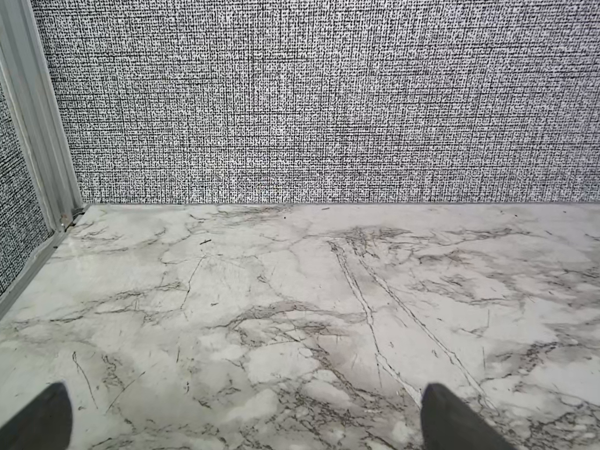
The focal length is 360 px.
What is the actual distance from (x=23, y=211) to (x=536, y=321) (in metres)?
0.595

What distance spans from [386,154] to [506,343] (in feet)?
0.910

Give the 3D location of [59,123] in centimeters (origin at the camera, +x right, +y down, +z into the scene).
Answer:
(-33.4, -13.1, 44.7)

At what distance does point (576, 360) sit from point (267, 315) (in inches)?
9.96

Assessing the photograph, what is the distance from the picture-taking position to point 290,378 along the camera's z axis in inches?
11.71

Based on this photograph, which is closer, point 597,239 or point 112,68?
point 112,68

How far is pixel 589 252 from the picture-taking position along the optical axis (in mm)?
468

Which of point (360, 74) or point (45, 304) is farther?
point (360, 74)

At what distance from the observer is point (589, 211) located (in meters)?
0.543

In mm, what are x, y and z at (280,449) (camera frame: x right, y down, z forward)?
(-16, 141, 255)

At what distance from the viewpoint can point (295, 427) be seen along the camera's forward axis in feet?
0.879

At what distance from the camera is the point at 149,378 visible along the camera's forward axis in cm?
28.2

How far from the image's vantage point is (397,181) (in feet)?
1.848

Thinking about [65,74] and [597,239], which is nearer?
[65,74]

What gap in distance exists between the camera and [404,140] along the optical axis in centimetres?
54.0

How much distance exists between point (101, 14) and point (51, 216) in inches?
10.86

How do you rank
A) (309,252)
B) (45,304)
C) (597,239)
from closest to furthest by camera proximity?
(45,304) < (309,252) < (597,239)

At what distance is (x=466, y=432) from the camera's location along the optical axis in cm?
8.6

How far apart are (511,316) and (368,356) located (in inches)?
5.85

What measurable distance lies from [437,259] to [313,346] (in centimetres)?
18.9

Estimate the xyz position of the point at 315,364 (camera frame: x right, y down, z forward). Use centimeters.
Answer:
(0.9, 10.6, 31.1)

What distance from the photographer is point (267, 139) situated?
516 millimetres

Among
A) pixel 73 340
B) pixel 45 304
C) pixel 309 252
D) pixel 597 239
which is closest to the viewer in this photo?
pixel 73 340
